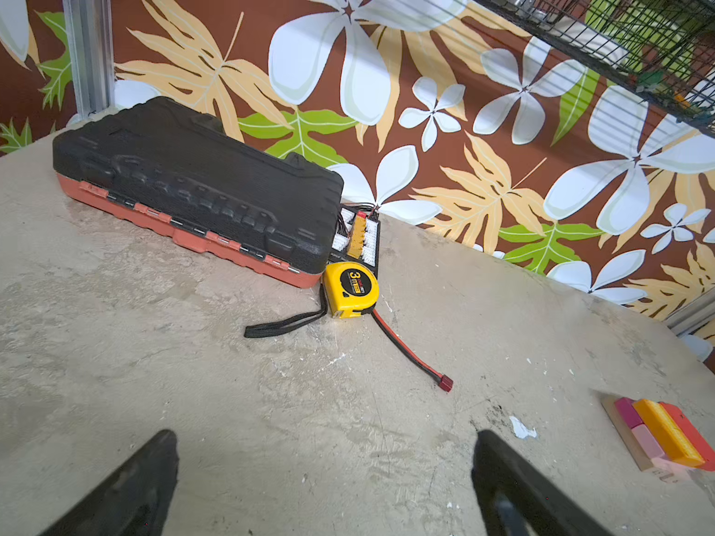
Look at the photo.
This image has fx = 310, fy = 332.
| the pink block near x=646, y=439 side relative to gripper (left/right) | right |
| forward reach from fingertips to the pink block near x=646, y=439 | 15.7 centimeters |
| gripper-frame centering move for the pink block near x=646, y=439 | right by 34.6 centimeters, down by 21.1 centimeters |
